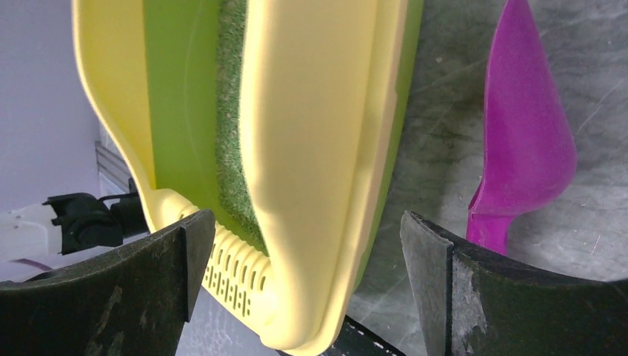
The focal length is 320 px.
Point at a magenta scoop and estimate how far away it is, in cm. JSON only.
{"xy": [530, 159], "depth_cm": 15.3}
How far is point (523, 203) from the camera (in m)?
0.164
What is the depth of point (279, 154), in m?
0.147
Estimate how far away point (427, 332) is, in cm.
11.4
